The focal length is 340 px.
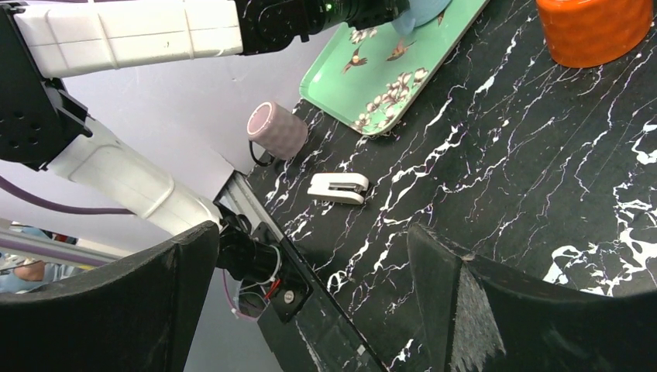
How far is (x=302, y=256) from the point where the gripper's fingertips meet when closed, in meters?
0.391

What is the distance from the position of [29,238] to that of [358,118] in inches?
24.80

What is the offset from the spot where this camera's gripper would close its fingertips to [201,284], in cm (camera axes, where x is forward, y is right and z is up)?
(-2.1, -4.1, -1.9)

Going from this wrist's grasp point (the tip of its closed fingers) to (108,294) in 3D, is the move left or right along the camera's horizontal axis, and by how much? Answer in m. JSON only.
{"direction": "left", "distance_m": 0.041}

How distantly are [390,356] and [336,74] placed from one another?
50.6cm

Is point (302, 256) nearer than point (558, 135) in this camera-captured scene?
No

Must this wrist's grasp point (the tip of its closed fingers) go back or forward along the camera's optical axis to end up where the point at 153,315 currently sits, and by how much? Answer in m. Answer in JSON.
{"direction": "back", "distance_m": 0.056}

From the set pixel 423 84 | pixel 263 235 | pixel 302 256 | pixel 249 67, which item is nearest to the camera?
pixel 423 84

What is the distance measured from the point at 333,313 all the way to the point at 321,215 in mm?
155

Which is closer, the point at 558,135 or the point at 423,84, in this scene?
the point at 558,135

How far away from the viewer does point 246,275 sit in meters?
0.499

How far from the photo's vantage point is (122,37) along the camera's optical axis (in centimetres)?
30.5

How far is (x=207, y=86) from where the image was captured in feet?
2.185

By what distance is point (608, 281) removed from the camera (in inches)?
10.80

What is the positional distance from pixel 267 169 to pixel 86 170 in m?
0.380

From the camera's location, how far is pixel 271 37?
13.98 inches

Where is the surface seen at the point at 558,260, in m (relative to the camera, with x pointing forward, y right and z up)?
(0.303, 0.209, -0.064)

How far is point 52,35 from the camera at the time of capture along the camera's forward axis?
0.918 ft

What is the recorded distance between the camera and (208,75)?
2.160ft

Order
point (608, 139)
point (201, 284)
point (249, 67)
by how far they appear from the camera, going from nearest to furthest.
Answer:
point (201, 284) → point (608, 139) → point (249, 67)

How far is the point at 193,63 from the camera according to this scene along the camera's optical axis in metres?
0.635

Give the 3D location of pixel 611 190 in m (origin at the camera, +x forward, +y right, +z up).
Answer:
(0.297, 0.253, -0.001)

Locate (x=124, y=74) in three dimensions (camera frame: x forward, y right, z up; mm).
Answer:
(588, -362, 204)

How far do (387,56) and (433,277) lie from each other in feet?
1.755

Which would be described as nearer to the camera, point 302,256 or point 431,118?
point 431,118

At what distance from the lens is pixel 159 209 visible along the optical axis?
1.317 ft

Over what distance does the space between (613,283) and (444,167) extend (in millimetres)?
202
